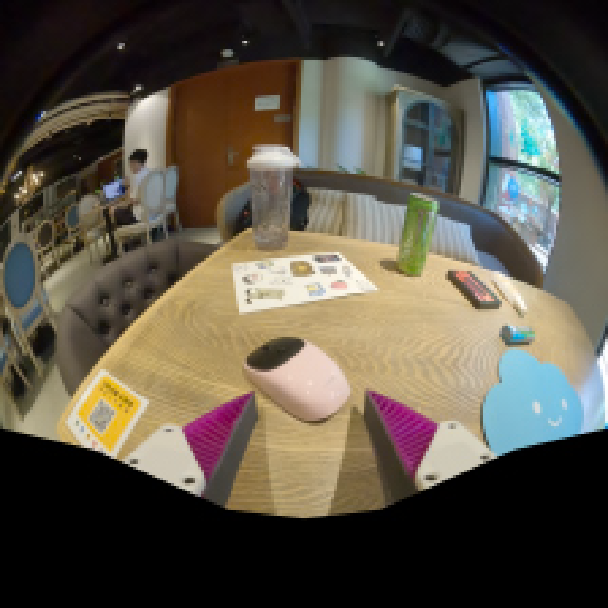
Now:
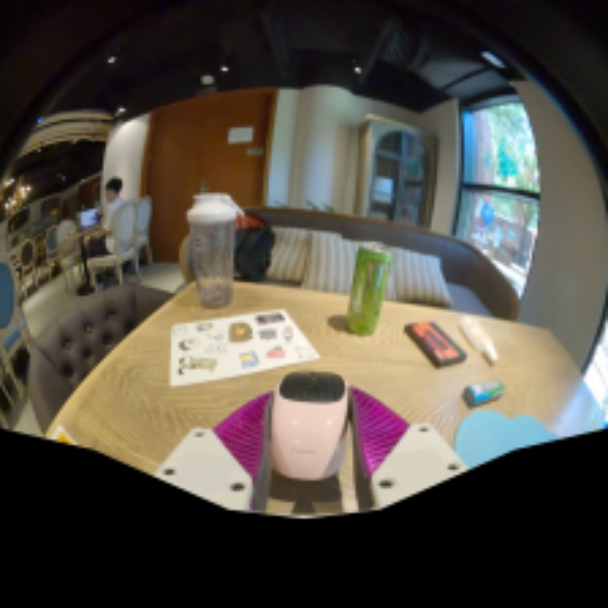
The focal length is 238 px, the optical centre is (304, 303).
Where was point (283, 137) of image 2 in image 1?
[311, 104]
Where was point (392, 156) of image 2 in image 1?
[420, 125]
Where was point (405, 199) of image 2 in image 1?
[435, 167]
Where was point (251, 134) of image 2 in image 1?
[277, 101]
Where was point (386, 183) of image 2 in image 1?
[416, 150]
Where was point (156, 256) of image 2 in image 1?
[184, 222]
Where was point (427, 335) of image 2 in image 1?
[467, 281]
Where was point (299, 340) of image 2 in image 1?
[358, 276]
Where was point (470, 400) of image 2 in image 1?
[508, 337]
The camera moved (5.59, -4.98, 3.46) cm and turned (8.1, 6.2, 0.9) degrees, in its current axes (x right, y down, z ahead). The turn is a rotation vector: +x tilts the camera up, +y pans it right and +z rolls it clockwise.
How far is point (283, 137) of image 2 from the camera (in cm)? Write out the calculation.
Same point in image 1: (311, 104)
Lens distortion: too large to triangulate
Depth by eye: about 234.5 cm
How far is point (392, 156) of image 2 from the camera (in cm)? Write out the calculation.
Same point in image 1: (420, 125)
Lens distortion: too large to triangulate
Depth by eye: about 203.9 cm
